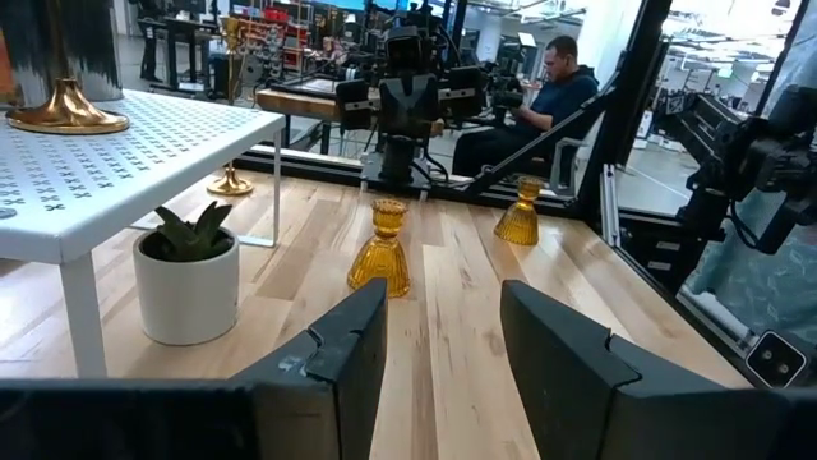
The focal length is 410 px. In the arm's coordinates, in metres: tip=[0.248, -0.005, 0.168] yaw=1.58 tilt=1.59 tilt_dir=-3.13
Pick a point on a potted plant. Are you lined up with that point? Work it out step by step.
Potted plant: pixel (185, 254)
Going straight down, the gripper lands: below the picture
Error right in the picture ~ -0.175 m
Error up in the picture ~ 0.202 m
Picture right, in the arm's axes = (cos(yaw), sin(yaw)) = (cos(1.58), sin(1.58)) = (-0.009, 1.000)
Picture up, in the arm's axes = (-sin(yaw), cos(yaw)) = (-1.000, -0.009)
Move = error right * picture right + error up * picture up = -0.175 * (-0.009, 1.000) + 0.202 * (-1.000, -0.009) = (-0.200, -0.177) m
Target = tip + move = (0.248, -0.005) + (-0.200, -0.177) = (0.048, -0.182) m
Length of the move = sqrt((-0.200)**2 + (-0.177)**2) = 0.267 m
Lined up (within 0.02 m)? 0.267 >= 0.02, so no
